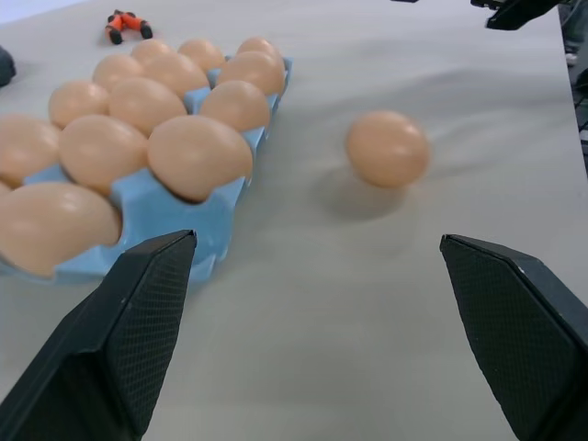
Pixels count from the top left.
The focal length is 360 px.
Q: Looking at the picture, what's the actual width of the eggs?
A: 0.04 m
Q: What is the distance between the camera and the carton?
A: 0.15 m
